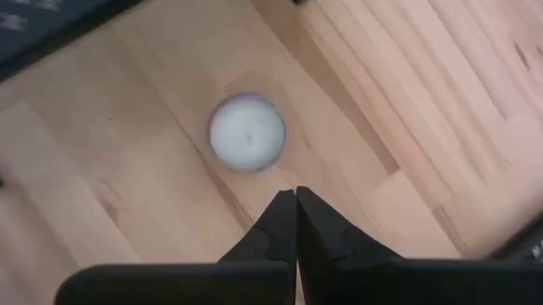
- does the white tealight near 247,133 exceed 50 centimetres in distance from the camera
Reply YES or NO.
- NO
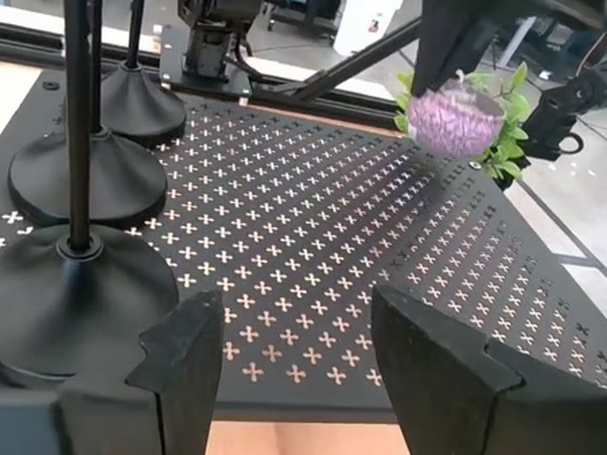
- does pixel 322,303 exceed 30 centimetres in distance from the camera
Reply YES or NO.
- NO
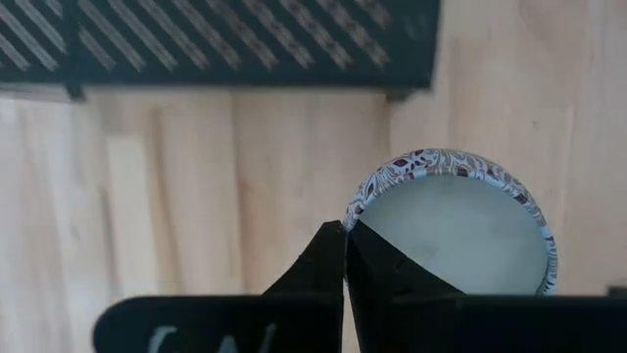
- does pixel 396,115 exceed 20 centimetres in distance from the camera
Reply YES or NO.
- YES
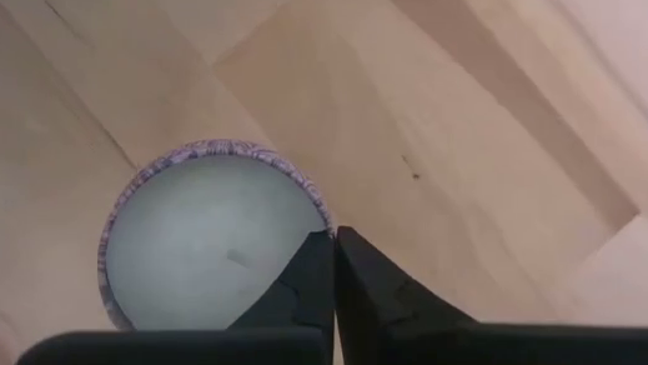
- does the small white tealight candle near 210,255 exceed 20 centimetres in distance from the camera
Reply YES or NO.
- NO
